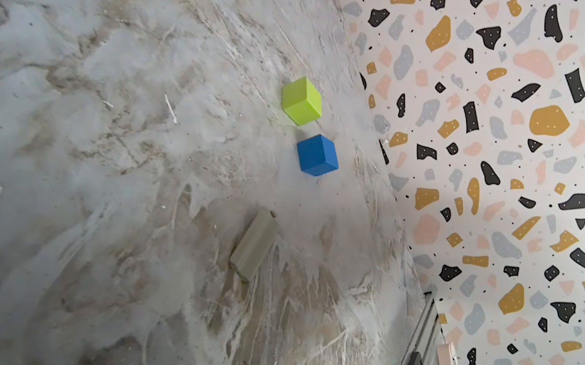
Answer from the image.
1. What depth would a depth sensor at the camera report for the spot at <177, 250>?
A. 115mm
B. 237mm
B
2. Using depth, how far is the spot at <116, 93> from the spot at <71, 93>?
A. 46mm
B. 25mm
B
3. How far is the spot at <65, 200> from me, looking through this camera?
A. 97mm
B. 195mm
B
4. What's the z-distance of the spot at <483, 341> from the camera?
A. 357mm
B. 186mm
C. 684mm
C
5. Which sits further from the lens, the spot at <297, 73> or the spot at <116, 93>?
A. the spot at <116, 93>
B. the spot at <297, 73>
B
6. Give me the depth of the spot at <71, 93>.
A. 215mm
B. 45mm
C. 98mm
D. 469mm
A
